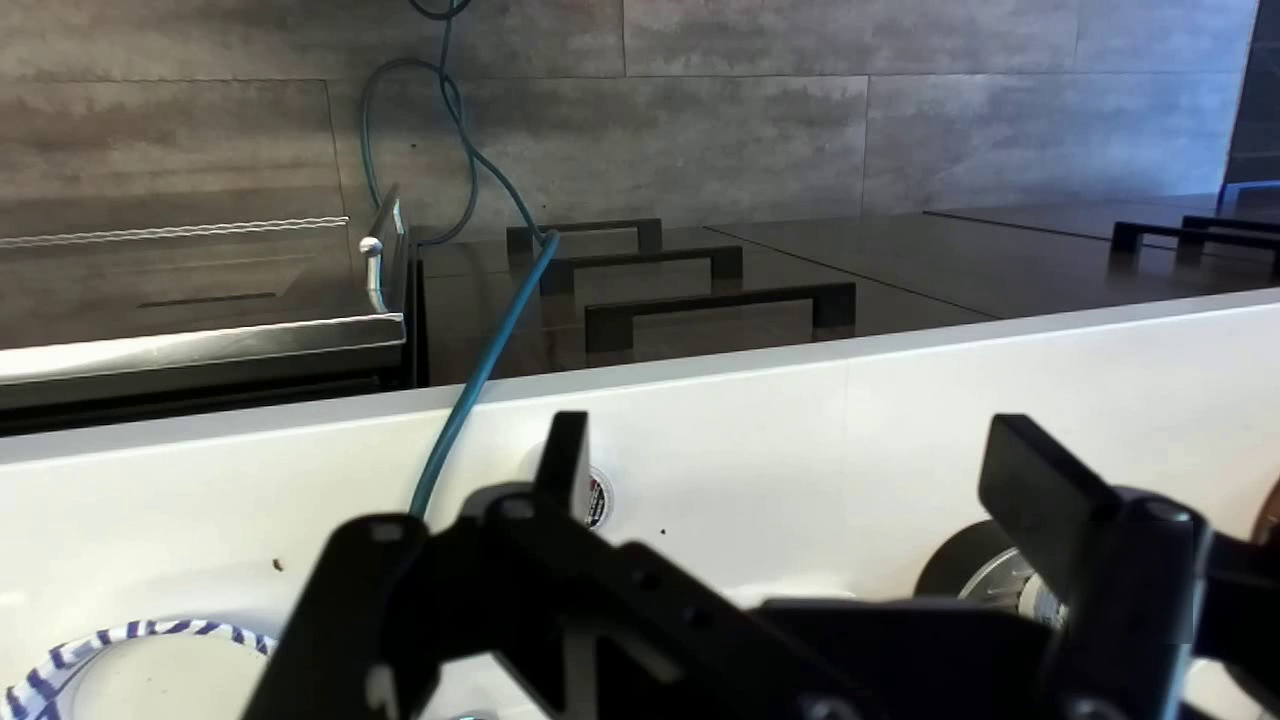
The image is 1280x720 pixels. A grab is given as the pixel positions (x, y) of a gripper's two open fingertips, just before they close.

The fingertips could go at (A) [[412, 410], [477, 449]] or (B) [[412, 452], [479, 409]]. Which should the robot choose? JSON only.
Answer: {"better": "A", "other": "slips"}

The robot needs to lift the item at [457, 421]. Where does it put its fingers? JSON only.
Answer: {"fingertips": [[414, 431], [465, 452]]}

